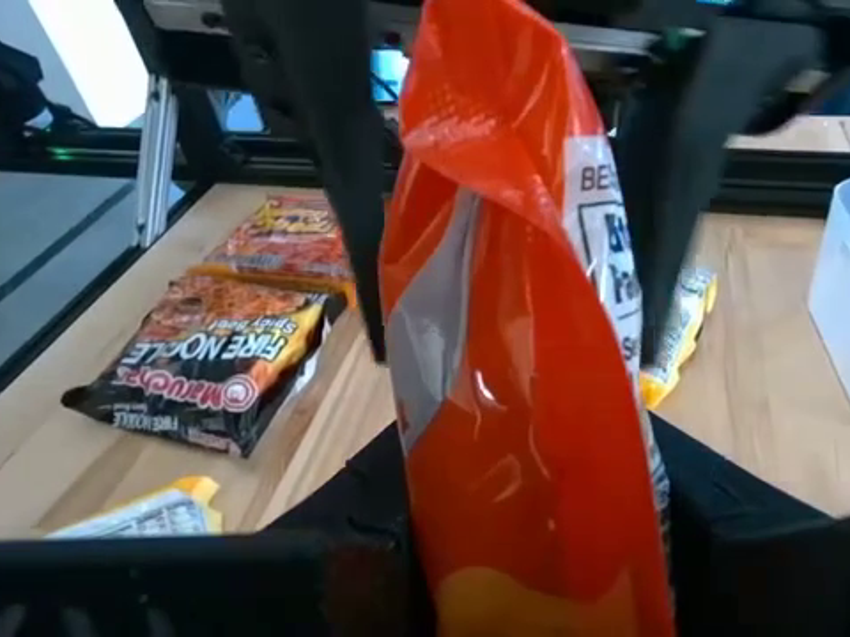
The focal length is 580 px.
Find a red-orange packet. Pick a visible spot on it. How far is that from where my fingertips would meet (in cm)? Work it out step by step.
Where the fingertips would meet: at (523, 417), depth ≈ 10.9 cm
Red-orange packet: at (530, 529), depth ≈ 6.1 cm
Forward = object depth - fingertip depth = 6.1 - 10.9 = -4.8 cm
Right of the fingertips ≈ -0.4 cm
Down from the fingertips ≈ 0.4 cm
Total distance = sqrt(forward^2 + right^2 + down^2) = sqrt((-4.8)^2 + (-0.4)^2 + 0.4^2) = 4.8 cm
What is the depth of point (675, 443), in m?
0.083
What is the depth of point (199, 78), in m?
0.158
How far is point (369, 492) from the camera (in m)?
0.067
